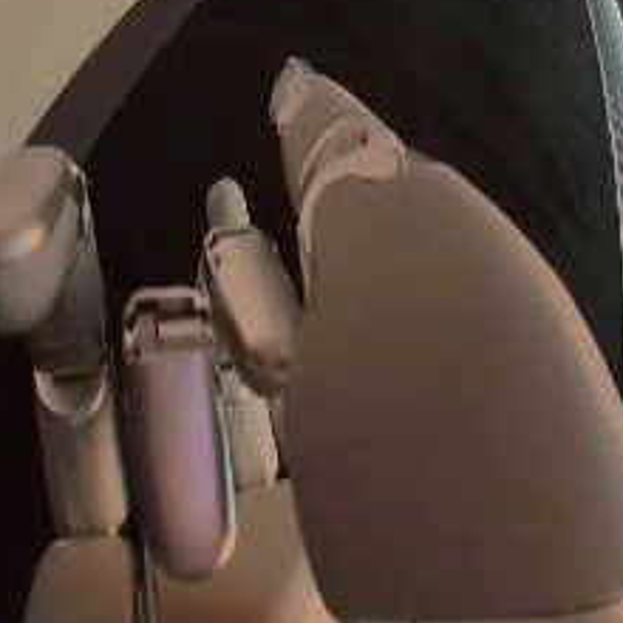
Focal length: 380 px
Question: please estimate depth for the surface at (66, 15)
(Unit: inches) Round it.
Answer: About 7in.

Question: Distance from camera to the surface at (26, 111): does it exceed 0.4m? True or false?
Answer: false

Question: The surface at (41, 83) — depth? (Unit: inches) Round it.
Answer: That's 7in.

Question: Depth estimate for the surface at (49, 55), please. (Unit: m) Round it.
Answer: Approximately 0.17m.

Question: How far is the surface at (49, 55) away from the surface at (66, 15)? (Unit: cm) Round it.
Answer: Best guess: 2cm.

